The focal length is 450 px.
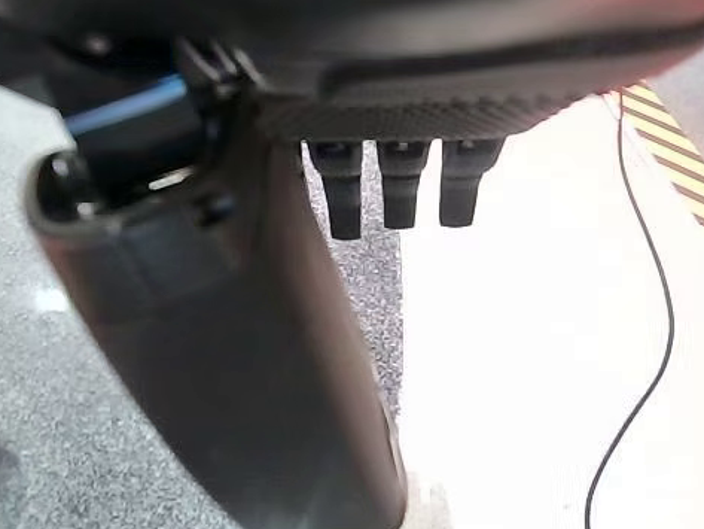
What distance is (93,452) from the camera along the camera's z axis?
0.439m

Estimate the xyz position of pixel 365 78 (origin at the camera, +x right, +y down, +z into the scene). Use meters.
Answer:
(0.001, -0.022, 0.051)

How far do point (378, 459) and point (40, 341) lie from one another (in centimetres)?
54.7

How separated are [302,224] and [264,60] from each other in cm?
2.2

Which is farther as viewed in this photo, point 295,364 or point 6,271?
point 6,271

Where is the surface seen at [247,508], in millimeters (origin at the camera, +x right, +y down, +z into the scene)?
(-16, 37, 68)

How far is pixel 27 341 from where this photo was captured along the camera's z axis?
1.625 feet

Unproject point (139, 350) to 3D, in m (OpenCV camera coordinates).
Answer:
(-0.024, 0.010, 0.050)

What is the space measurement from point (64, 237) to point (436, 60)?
44 mm

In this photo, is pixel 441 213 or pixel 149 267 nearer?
pixel 149 267

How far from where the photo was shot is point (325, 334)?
2.46 inches

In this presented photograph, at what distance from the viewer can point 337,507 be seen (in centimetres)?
7.5

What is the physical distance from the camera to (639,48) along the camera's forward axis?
0.051 metres

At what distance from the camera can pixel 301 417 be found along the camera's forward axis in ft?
0.209

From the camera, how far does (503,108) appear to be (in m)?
0.062

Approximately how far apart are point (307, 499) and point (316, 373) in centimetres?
2.5

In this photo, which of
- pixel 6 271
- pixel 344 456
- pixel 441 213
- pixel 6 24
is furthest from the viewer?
pixel 6 271

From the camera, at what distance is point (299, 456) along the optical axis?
6.7 cm

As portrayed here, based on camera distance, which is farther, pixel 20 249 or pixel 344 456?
pixel 20 249

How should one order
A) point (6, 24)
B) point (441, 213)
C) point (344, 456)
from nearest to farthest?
point (6, 24) → point (344, 456) → point (441, 213)

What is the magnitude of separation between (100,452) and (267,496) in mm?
463

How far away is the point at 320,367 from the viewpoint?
6.2 centimetres
